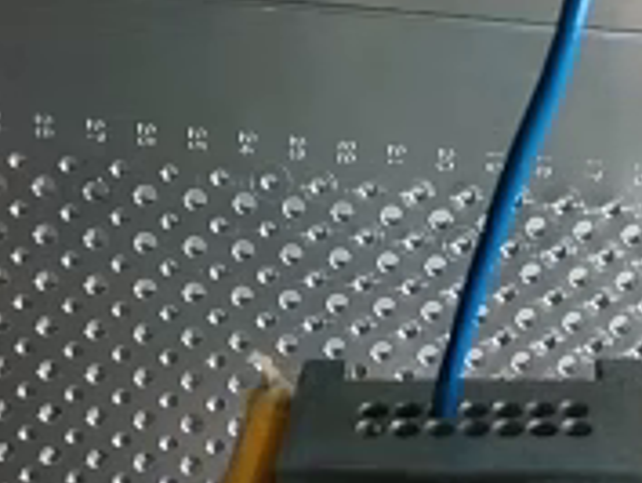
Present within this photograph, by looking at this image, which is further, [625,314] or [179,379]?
[179,379]

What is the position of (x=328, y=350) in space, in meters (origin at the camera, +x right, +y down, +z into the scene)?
(0.003, 0.046, 0.467)

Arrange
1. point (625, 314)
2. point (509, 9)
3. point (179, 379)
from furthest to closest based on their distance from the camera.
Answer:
point (179, 379) → point (625, 314) → point (509, 9)

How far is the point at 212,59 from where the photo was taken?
1.436 feet

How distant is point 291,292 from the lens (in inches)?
18.19

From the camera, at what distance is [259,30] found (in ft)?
1.418

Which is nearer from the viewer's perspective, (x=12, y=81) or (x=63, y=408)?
(x=12, y=81)

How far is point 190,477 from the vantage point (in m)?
0.490

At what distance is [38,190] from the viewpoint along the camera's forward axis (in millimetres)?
461

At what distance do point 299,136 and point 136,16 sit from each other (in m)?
0.076

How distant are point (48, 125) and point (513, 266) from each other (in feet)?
0.638

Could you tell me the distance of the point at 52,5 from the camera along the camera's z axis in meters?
0.439

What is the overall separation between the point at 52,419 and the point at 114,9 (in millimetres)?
179

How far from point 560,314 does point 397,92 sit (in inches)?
4.52

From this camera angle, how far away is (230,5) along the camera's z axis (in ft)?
1.415

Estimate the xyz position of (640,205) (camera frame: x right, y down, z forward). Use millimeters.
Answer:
(130, -15, 434)

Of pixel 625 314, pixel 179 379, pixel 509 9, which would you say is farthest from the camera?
pixel 179 379

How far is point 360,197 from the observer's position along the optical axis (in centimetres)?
44.6

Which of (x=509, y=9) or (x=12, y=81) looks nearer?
(x=509, y=9)

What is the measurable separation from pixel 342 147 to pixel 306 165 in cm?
1.7

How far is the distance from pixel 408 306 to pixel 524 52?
11.5 cm

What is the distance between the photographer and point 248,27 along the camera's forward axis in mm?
432

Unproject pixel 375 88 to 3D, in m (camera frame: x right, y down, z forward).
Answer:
(0.022, -0.060, 0.433)
